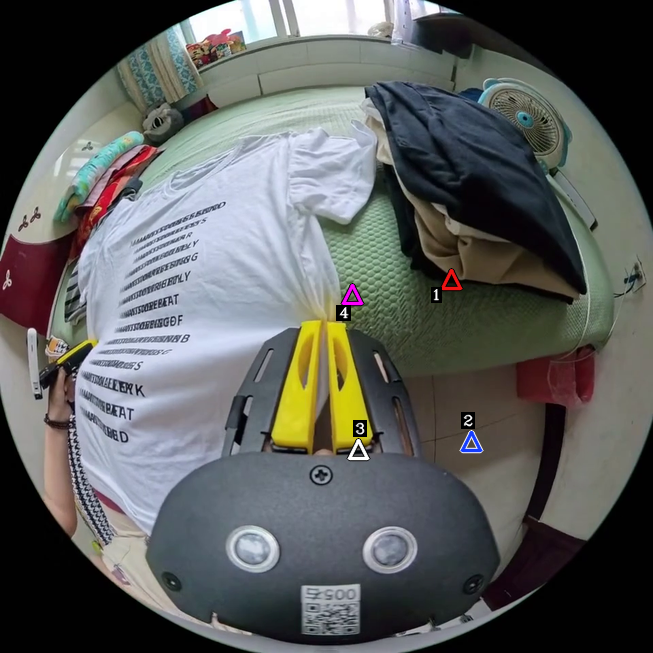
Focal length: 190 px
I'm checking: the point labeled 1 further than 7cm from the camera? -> yes
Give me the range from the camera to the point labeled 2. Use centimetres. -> 55.7
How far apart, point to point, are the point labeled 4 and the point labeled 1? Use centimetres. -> 10.4
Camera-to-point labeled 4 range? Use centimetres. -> 18.3
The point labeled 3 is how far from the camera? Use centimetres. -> 6.0
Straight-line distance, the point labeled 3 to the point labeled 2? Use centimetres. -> 84.7
